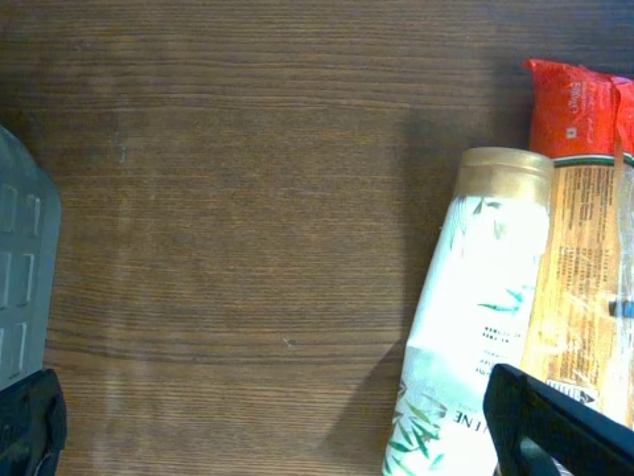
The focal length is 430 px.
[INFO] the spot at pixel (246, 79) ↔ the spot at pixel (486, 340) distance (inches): 8.4
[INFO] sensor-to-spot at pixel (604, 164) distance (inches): 9.5
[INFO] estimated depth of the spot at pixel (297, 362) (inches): 10.4
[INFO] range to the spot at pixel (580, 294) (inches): 9.4
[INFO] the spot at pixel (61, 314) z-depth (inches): 10.2
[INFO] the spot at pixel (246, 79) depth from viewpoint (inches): 11.0
